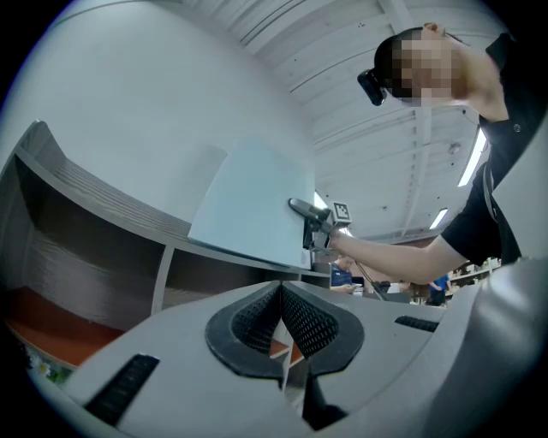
<question>Say whether the spot at (229, 221) is located less than 540 mm from the camera that shot this.
a: Yes
b: No</question>
<answer>a</answer>
<question>How far off is the spot at (335, 166) from the spot at (260, 264)?
a: 18136 mm
b: 2138 mm
c: 4360 mm
d: 8893 mm</question>
<answer>b</answer>
<question>Which one is closer up, the spot at (251, 146) or the spot at (260, 264)?
a: the spot at (251, 146)
b: the spot at (260, 264)</question>
<answer>b</answer>
<question>Of the spot at (335, 166) and the spot at (255, 204), which sits deeper in the scene?
a: the spot at (335, 166)
b: the spot at (255, 204)</question>
<answer>a</answer>
